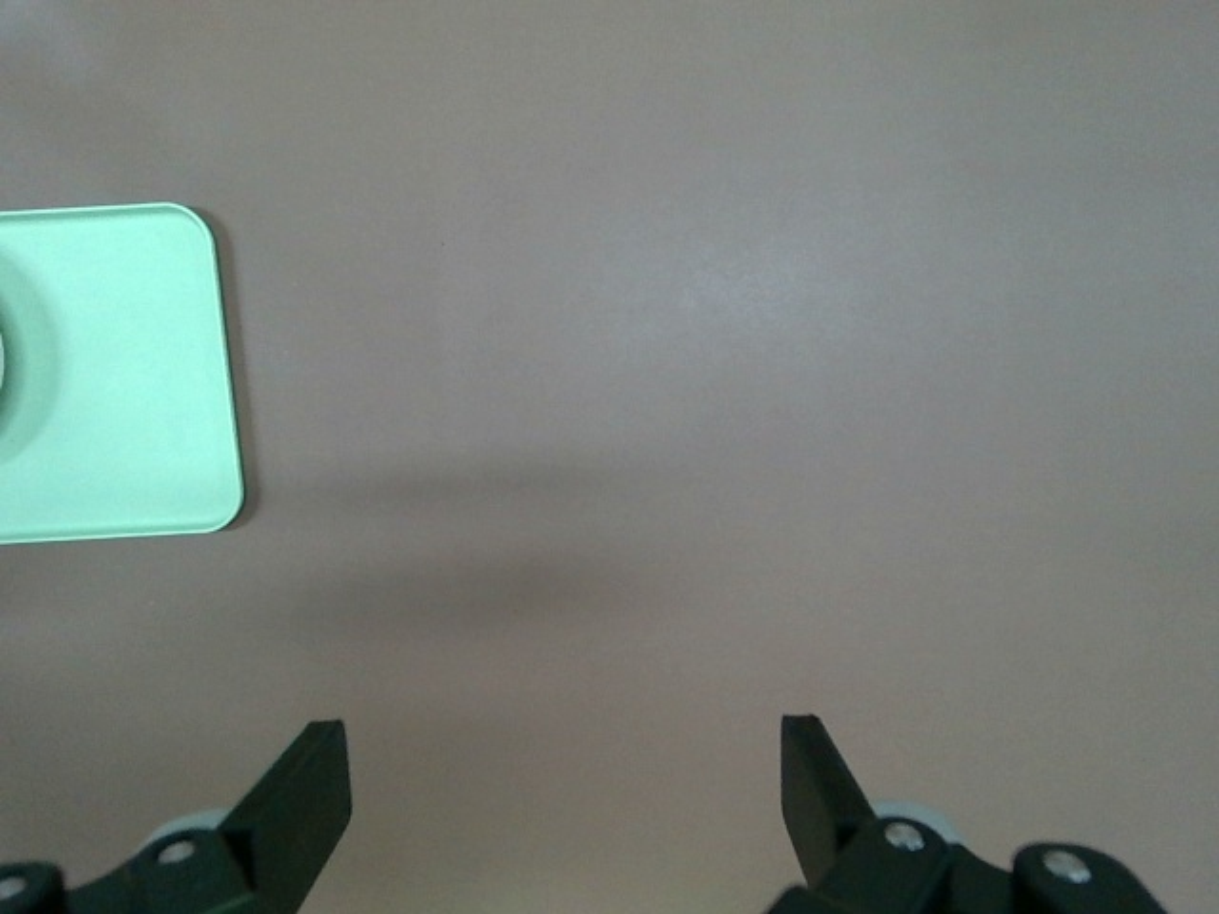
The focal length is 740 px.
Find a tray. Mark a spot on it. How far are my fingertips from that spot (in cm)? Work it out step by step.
Where the fingertips would meet: pixel (565, 728), depth ≈ 16.4 cm
Tray: pixel (117, 389), depth ≈ 59.8 cm
Ahead = object depth − fingertip depth = 59.8 − 16.4 = 43.4 cm
Right of the fingertips ≈ -39.6 cm
Down from the fingertips ≈ -11.8 cm
Total distance = √(ahead² + right² + down²) = √(43.4² + (-39.6)² + (-11.8)²) = 59.9 cm
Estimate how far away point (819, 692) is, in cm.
62.9
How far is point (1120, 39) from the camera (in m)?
0.560
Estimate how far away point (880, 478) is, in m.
0.606
